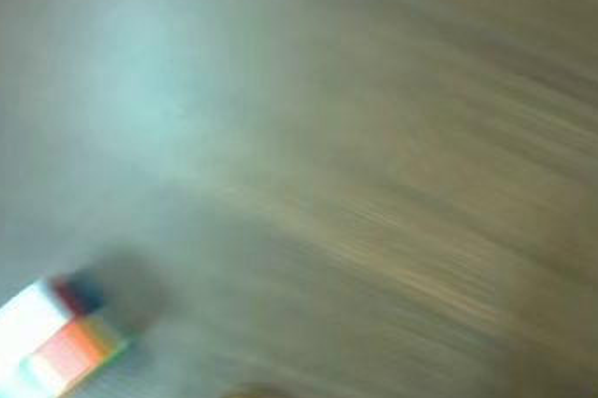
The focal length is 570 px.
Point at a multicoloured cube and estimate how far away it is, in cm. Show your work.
Location: (46, 339)
Edge pixels: (7, 302), (72, 384)
Apparent size = sqrt((72 - 7)^2 + (384 - 302)^2) = 105 px
True size: about 5.0 cm
Distance = focal length * true size / apparent size = 570 * 5.0 / 105 = 27.1 cm
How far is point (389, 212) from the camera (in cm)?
32.8
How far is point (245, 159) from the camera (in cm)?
32.0
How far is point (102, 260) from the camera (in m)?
0.320
